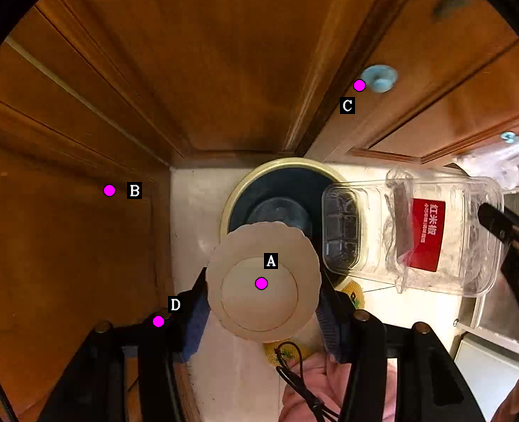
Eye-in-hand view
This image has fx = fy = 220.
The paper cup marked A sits 0.092 metres from the camera.
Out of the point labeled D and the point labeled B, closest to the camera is the point labeled D.
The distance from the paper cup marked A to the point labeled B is 0.295 metres.
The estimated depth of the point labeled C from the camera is 0.174 metres.
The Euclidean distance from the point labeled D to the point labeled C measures 0.240 metres.
